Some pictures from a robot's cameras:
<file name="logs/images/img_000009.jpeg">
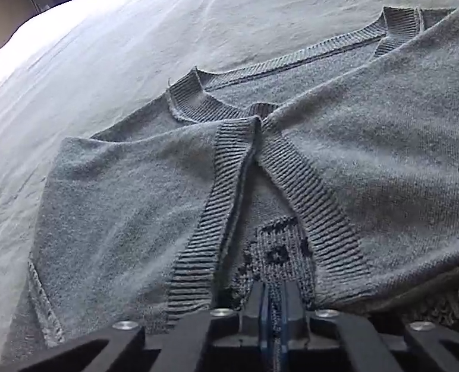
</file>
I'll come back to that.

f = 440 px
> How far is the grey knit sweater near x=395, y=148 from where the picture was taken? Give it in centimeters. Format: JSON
{"value_cm": 18.4}
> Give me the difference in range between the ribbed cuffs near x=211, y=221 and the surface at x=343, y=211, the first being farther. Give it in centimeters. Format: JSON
{"value_cm": 3.2}
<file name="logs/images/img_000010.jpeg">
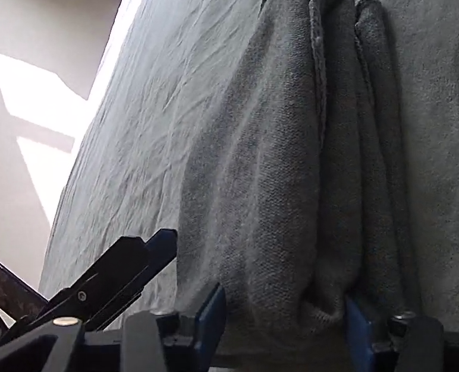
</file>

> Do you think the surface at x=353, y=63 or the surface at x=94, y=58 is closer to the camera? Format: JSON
{"value": "surface at x=353, y=63"}
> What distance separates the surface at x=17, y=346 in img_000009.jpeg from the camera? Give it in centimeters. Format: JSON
{"value_cm": 17.4}
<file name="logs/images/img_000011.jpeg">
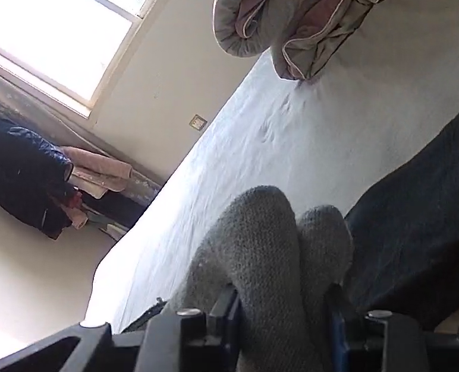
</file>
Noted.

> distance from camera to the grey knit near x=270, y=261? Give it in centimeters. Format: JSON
{"value_cm": 11.9}
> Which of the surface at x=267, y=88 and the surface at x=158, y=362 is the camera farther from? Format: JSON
{"value": "surface at x=267, y=88"}
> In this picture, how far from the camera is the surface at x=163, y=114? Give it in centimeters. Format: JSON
{"value_cm": 251.9}
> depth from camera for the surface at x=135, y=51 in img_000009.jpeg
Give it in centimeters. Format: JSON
{"value_cm": 50.9}
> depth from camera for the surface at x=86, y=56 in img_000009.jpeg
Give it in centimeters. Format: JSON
{"value_cm": 61.4}
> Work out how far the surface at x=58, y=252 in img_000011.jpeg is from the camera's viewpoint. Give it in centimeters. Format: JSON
{"value_cm": 252.2}
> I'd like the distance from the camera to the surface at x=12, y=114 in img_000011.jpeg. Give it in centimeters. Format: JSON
{"value_cm": 244.4}
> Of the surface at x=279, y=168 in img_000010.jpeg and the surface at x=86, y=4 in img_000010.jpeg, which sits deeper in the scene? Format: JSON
{"value": "surface at x=86, y=4 in img_000010.jpeg"}
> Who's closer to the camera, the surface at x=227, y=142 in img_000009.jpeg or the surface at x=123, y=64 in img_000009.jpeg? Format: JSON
{"value": "surface at x=227, y=142 in img_000009.jpeg"}
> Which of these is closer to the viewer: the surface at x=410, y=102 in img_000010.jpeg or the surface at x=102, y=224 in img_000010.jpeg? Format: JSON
{"value": "surface at x=410, y=102 in img_000010.jpeg"}
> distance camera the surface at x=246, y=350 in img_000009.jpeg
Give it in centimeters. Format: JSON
{"value_cm": 8.4}
